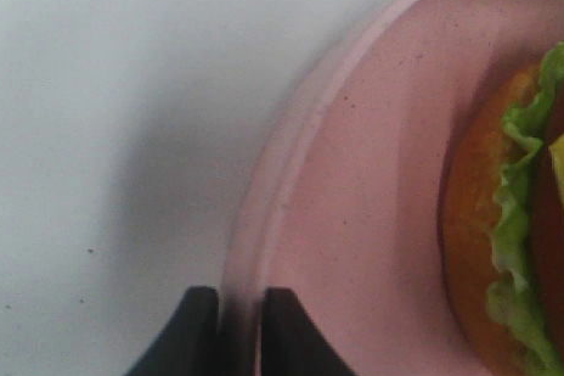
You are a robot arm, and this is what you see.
<question>How big is the sideways gap from the hand to the burger at (543, 234), and which way (centimeters)? Tell me briefly.</question>
<answer>Roughly 7.1 cm right.</answer>
<question>What's the distance from my viewpoint to the burger at (543, 234) (centimeters)? Tell me briefly.</question>
<answer>About 14.4 cm.</answer>
